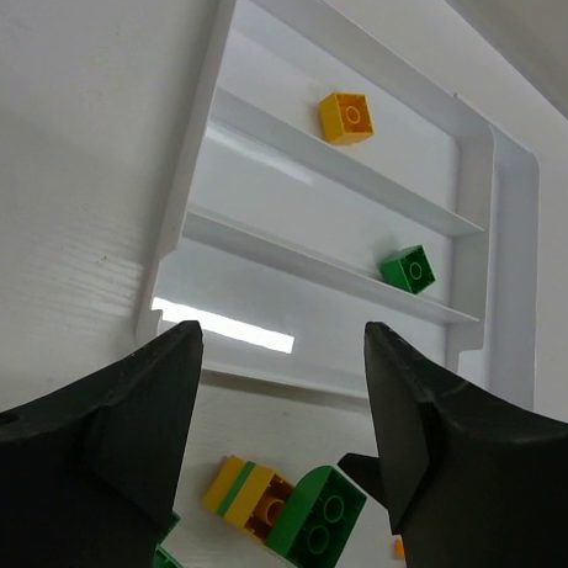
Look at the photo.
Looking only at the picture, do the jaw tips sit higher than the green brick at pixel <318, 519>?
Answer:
Yes.
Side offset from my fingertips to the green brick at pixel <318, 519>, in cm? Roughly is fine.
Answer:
Around 1 cm to the right.
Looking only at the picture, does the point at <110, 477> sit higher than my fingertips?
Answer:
No.
